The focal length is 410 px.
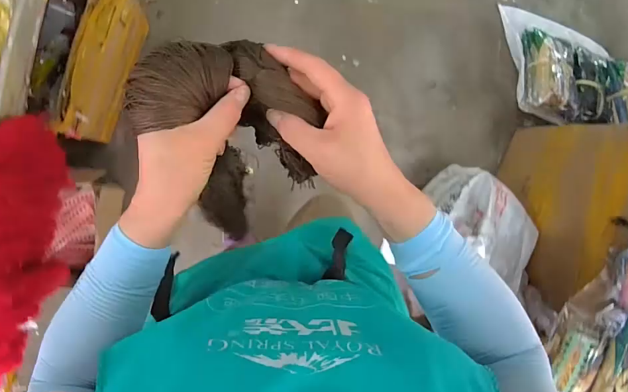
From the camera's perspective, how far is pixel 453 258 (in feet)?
1.102

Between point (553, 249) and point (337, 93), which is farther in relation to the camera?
point (553, 249)

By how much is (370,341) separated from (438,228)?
0.126m

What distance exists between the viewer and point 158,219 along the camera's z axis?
29.7 cm

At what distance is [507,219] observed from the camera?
112.0 centimetres

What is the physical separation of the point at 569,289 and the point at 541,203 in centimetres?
29.0

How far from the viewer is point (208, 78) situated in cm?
29.7

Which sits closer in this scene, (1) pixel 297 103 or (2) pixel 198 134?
(2) pixel 198 134

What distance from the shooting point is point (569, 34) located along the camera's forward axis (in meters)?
1.467

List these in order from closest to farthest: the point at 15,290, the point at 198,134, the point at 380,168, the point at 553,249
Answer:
1. the point at 198,134
2. the point at 380,168
3. the point at 15,290
4. the point at 553,249

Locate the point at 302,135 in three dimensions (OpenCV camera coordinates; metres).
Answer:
(-0.009, -0.048, 0.322)

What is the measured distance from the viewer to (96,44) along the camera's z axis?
0.914 m

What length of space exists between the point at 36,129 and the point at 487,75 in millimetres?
1497

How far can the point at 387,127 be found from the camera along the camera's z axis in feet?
4.608

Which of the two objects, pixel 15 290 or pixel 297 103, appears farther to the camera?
pixel 15 290

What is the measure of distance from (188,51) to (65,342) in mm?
275

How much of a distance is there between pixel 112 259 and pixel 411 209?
0.250 metres

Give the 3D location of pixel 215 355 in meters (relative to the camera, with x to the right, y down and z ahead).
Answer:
(-0.057, 0.097, 0.229)

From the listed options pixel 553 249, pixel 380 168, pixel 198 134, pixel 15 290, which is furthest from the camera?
pixel 553 249

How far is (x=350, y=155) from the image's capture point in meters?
0.320

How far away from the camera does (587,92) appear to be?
54.67 inches

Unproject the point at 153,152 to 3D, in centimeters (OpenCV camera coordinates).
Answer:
(-12.2, -3.4, 29.6)

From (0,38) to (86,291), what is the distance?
493 mm
